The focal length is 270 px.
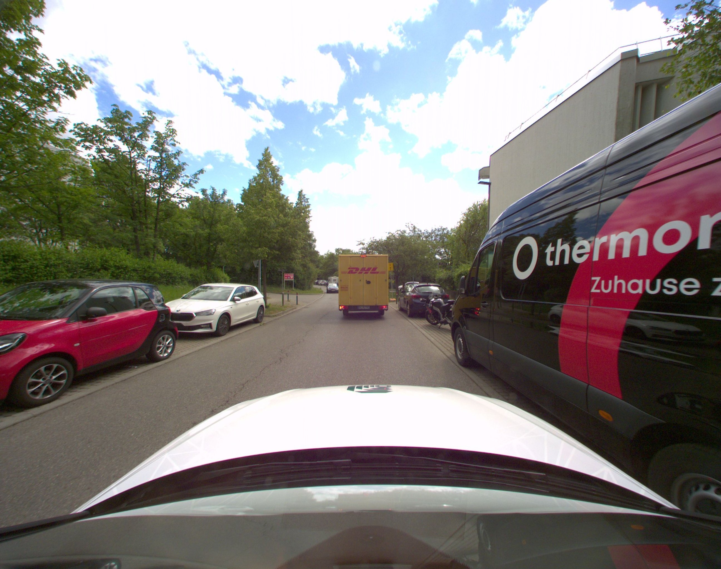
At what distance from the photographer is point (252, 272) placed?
32861 millimetres

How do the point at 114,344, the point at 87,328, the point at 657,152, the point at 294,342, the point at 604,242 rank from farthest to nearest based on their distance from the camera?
the point at 294,342
the point at 114,344
the point at 87,328
the point at 604,242
the point at 657,152

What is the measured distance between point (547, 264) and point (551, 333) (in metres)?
0.63

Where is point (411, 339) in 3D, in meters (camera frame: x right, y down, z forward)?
(1.21, 1.47, 7.10)

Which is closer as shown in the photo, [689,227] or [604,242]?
[689,227]

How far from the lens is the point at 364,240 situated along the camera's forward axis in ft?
88.3

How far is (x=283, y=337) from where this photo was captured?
765 cm

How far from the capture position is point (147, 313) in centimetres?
486

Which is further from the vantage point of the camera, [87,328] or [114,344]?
[114,344]

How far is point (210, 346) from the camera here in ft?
21.4

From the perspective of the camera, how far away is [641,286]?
1.62m

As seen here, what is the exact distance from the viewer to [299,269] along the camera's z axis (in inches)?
1399

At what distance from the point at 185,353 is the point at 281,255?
9215mm

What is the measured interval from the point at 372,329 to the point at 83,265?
1189 cm

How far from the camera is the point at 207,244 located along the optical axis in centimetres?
2013

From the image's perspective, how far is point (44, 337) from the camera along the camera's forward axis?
135 inches

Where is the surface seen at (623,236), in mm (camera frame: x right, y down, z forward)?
(1702, -304, 1782)

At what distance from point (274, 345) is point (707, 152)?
700 centimetres

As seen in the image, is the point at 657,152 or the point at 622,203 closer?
the point at 657,152

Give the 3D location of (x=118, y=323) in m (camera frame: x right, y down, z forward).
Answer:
(-3.96, 0.64, 4.32)

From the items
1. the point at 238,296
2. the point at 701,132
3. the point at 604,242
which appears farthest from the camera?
the point at 238,296

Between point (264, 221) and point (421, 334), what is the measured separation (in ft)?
26.9

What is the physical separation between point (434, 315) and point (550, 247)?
6.74 m
